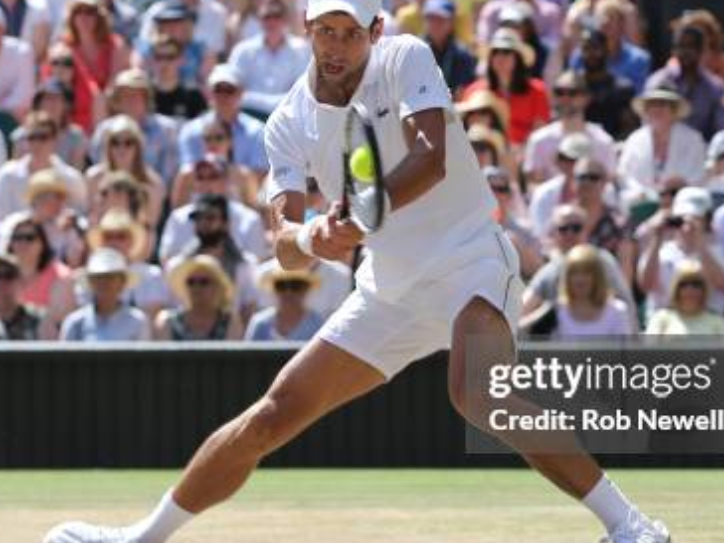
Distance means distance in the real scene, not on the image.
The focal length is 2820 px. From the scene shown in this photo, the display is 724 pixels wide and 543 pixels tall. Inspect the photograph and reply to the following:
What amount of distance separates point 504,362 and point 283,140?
0.99 metres

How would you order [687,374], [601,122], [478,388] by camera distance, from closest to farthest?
[478,388] → [687,374] → [601,122]

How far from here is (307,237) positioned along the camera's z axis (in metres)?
8.30

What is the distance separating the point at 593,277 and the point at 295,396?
21.2ft

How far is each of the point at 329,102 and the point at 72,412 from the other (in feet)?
24.4

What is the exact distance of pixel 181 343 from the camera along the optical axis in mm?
15727

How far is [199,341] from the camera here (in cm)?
1591

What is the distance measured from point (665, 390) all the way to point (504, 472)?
101 cm

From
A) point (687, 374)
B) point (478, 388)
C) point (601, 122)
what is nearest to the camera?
point (478, 388)

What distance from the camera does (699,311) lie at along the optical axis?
598 inches

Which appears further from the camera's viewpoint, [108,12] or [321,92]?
[108,12]

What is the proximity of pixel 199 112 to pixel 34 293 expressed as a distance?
8.54ft

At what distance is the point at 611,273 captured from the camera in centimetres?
1517

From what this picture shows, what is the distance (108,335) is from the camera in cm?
1599

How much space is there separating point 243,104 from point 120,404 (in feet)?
11.1

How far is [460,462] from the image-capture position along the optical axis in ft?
51.1

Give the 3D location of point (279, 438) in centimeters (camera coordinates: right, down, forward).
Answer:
(-26, 52, 877)

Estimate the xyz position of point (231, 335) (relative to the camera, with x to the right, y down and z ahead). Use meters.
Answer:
(-0.74, 0.36, 16.06)

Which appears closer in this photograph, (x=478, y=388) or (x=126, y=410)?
(x=478, y=388)

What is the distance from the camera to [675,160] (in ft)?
56.6

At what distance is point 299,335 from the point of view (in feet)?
52.0

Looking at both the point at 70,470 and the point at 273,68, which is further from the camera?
the point at 273,68

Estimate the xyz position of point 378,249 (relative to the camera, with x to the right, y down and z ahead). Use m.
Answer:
(0.05, -0.07, 8.66)
